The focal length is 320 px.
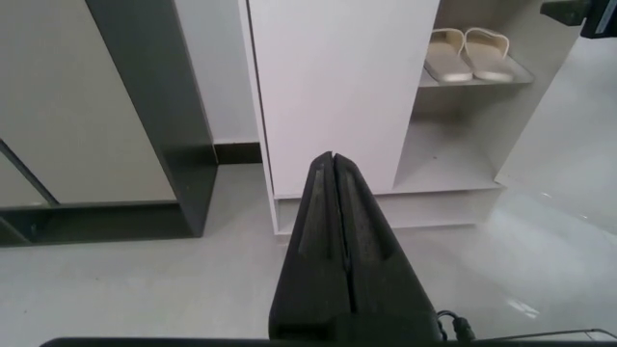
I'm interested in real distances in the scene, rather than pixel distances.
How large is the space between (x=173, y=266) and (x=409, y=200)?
1.744 ft

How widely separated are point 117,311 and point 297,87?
1.730 ft

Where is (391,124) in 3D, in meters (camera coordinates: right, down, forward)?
(0.135, -0.082, 0.495)

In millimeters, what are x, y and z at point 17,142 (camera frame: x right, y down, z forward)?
(-446, -54, 489)

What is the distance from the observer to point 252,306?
0.592 m

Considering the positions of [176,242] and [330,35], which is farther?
[176,242]

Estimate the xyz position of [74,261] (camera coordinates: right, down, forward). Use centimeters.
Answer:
(-48.1, 17.7, 65.6)

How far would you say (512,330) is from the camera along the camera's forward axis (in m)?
0.554

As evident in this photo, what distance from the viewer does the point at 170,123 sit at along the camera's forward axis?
55.5cm

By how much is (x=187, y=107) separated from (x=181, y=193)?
0.591 ft

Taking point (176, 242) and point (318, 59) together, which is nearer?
point (318, 59)

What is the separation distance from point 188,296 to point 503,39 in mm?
750

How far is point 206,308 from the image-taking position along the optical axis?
58.9 cm

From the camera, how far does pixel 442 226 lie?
0.713m

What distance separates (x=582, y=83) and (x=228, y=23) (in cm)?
60.5

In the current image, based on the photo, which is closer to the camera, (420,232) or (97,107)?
(97,107)

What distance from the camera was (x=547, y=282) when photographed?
2.010 ft

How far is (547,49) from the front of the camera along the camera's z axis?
462 millimetres

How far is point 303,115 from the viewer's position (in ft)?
1.561

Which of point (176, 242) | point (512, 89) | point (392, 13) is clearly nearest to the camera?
point (392, 13)

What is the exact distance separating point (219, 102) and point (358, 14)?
1.481 ft

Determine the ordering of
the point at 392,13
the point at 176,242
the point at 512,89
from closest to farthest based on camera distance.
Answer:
the point at 392,13
the point at 512,89
the point at 176,242

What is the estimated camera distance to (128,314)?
0.582 meters
